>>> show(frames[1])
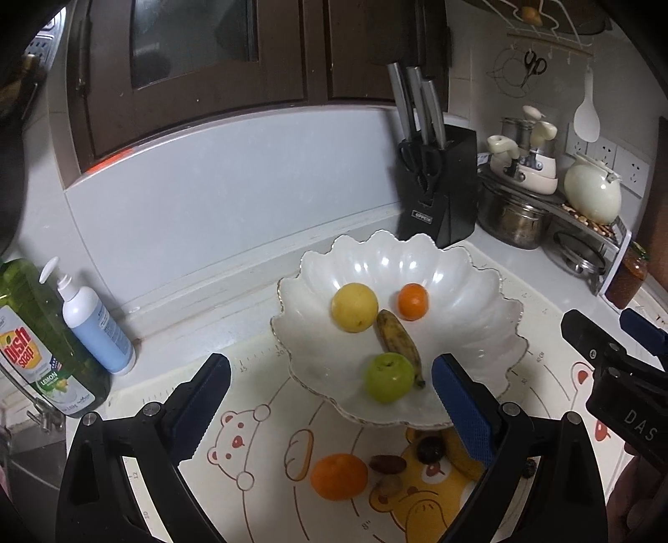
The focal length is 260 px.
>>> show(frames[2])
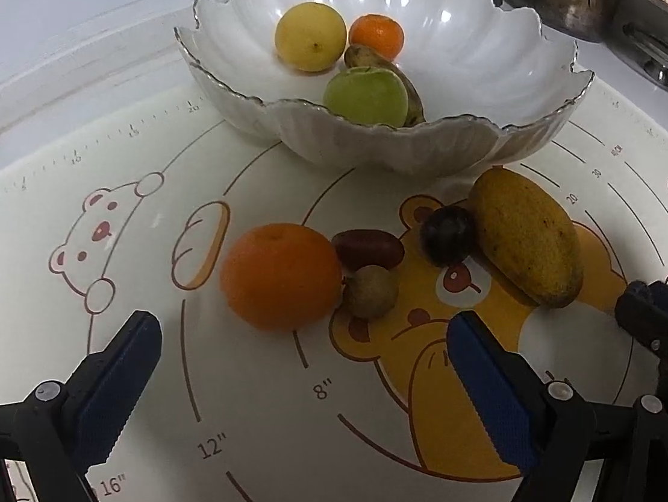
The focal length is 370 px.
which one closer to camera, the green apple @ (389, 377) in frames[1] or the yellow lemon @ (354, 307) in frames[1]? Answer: Going with the green apple.
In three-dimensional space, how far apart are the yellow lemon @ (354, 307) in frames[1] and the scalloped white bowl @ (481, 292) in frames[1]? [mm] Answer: My estimate is 177 mm.
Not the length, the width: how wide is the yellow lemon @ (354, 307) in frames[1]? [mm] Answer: roughly 55 mm
